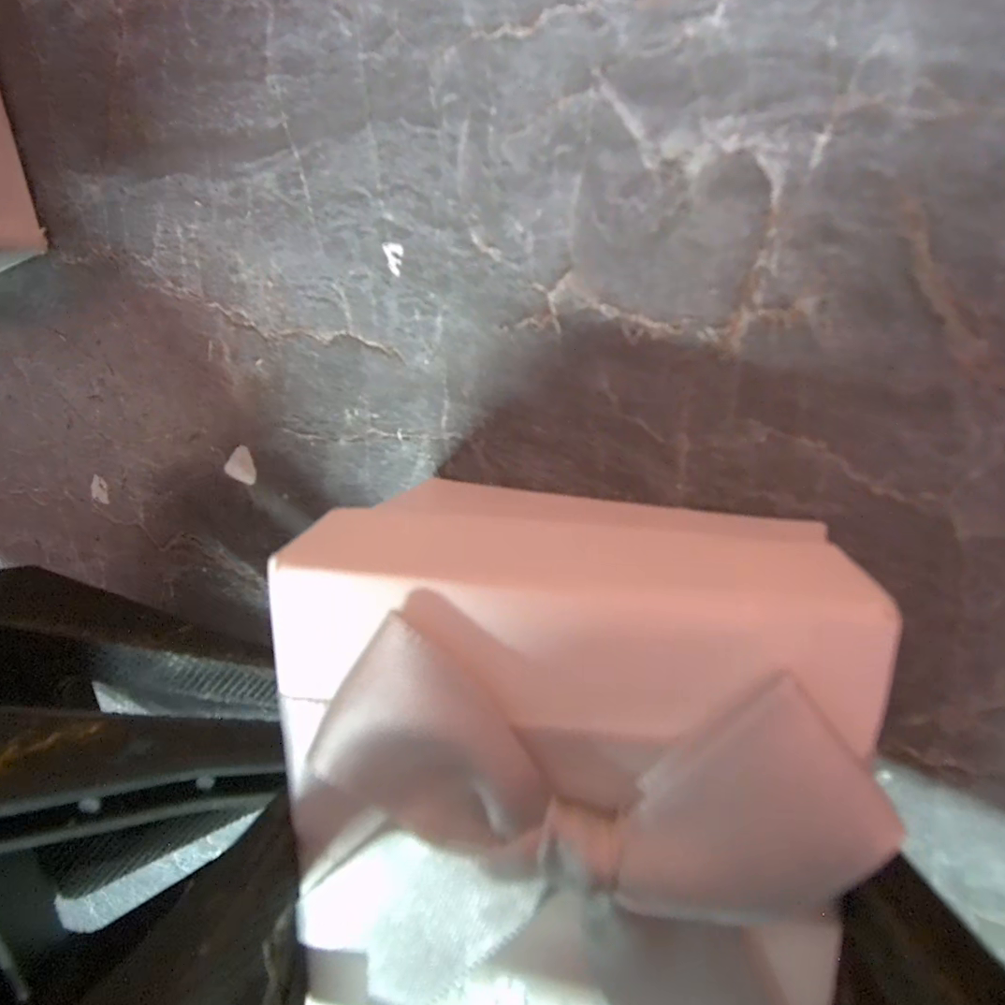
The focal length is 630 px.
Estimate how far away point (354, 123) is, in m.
0.117
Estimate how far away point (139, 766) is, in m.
0.096
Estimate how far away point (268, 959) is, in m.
0.077
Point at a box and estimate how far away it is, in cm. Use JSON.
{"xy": [615, 615], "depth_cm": 7.2}
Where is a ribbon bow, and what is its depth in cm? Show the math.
Location: (758, 822)
Opposite edges: (370, 814), (846, 888)
Size in pixels = sqrt((846 - 370)^2 + (888 - 814)^2) = 482 px
Physical size ≈ 5.3 cm
Depth = focal length * physical size / size in pixels = 630 * 5.3 / 482 = 6.9 cm
